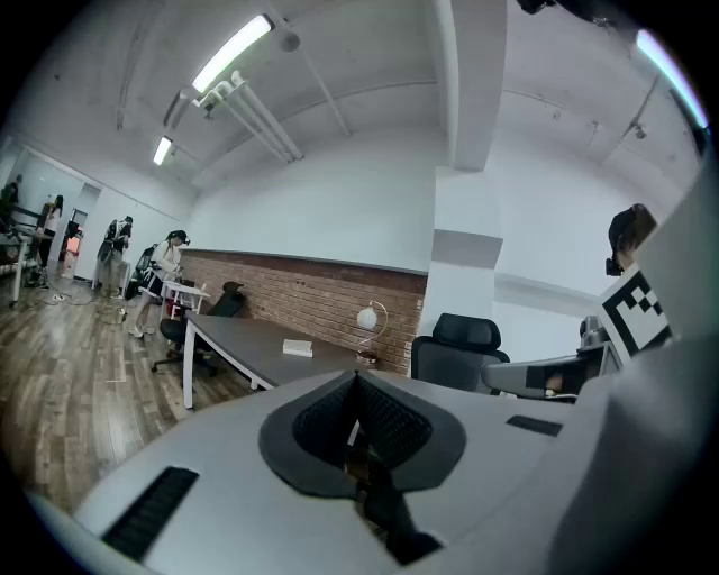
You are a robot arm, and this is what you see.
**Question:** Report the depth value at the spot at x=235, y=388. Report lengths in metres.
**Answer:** 1.324 metres

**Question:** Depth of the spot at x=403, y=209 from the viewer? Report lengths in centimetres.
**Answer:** 120.9 centimetres

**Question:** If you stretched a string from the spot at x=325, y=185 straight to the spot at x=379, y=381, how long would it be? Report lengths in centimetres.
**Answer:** 185.0 centimetres

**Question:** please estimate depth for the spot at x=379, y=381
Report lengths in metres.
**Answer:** 0.094 metres

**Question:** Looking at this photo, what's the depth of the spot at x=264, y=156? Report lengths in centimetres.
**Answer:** 216.0 centimetres

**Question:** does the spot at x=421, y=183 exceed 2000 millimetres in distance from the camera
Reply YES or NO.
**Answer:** NO

